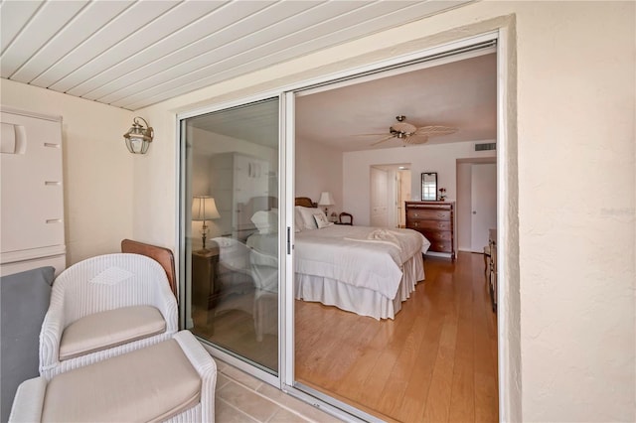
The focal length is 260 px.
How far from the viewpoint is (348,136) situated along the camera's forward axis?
5023 millimetres

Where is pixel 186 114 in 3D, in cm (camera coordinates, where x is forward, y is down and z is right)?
(241, -90, -123)

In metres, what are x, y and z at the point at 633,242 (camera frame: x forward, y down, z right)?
(0.93, 0.11, 1.13)

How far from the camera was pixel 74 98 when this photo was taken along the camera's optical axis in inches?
95.5

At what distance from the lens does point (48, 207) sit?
2090mm

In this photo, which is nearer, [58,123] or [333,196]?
[58,123]

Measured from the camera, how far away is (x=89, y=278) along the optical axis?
1974 mm

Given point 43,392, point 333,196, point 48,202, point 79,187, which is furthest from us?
point 333,196

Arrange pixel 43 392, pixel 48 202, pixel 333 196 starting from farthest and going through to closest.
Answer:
pixel 333 196 → pixel 48 202 → pixel 43 392

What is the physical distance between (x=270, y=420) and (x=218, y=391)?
0.48m

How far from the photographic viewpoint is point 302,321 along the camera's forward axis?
2.88 m

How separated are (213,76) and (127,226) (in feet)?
6.41

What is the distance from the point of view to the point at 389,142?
561cm

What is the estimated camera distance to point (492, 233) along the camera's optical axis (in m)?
3.61

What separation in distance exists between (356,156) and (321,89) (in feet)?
16.7

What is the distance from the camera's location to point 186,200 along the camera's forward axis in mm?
2451

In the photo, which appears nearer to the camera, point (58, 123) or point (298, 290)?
point (58, 123)

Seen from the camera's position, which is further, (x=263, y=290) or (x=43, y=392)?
(x=263, y=290)

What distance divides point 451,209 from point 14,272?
6193 millimetres

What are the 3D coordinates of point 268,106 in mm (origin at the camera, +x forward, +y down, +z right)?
(1951, -789, -370)

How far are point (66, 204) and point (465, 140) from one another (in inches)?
248

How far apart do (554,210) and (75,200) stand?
3.54m

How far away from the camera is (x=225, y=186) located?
2.21 m
